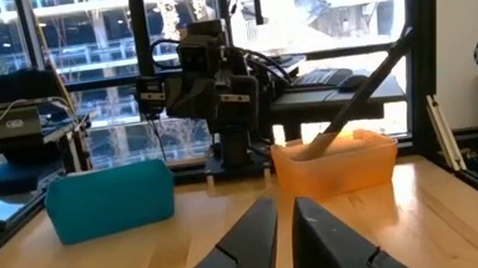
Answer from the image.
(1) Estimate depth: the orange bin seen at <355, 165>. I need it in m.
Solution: 0.646
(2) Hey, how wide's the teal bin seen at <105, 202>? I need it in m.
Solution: 0.097
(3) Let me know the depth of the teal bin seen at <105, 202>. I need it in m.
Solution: 0.592
